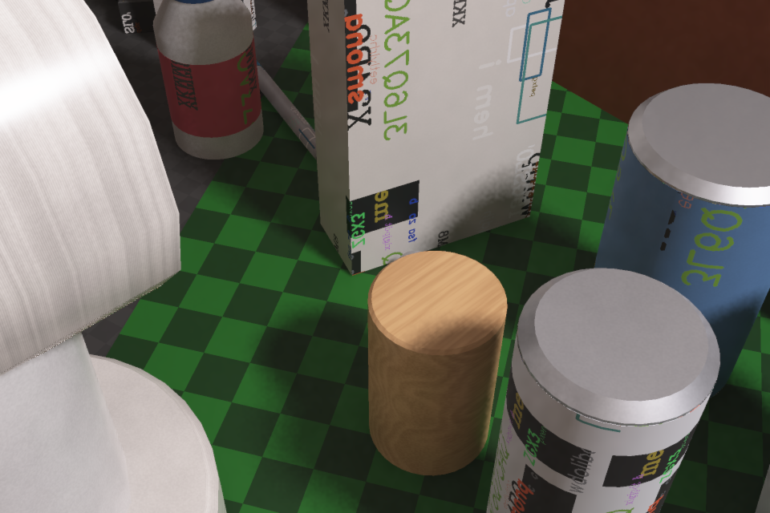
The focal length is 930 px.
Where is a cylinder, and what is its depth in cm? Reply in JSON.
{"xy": [433, 360], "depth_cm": 31.3}
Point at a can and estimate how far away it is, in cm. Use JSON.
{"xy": [697, 205], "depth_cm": 30.8}
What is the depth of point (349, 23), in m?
0.344
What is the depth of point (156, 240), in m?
0.218
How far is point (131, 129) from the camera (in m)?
0.200
